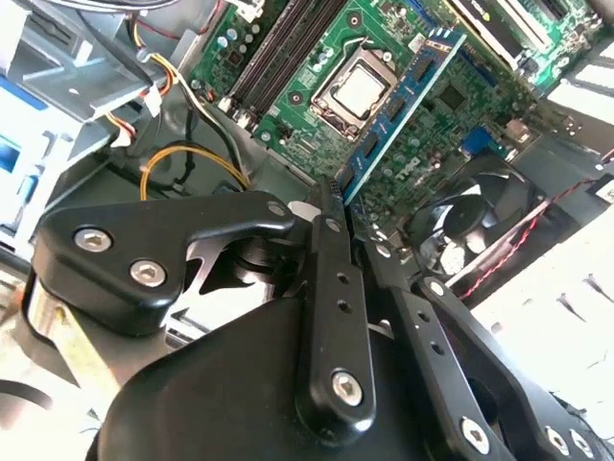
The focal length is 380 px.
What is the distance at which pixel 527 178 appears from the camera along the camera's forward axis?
239mm

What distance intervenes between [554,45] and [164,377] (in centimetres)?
36.9

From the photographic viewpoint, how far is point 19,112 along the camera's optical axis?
0.178 m

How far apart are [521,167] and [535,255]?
0.102 meters

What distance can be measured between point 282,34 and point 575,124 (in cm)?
22.7

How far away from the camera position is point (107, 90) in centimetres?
22.4

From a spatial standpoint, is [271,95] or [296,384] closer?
[296,384]

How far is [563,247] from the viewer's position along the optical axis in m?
0.212

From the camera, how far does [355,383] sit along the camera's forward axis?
67mm

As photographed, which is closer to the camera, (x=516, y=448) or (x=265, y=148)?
(x=516, y=448)

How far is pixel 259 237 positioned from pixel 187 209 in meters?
0.024

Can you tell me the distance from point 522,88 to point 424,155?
104 millimetres

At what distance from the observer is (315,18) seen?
11.40 inches

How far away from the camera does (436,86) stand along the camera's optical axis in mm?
318

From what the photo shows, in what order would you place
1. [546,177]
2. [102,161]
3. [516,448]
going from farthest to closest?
1. [102,161]
2. [546,177]
3. [516,448]

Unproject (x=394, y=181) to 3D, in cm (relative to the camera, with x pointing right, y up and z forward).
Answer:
(8.5, 4.3, 36.2)

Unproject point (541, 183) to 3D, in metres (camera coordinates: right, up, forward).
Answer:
(0.167, 0.031, 0.266)

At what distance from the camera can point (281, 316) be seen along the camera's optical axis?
0.279ft

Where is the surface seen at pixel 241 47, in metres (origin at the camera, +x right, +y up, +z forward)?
(-0.050, 0.139, 0.292)

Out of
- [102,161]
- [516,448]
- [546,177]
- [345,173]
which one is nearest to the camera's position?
[516,448]

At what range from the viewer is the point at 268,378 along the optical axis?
6.9 cm

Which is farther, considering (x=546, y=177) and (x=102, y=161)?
(x=102, y=161)

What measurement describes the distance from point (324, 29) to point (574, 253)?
23.2cm
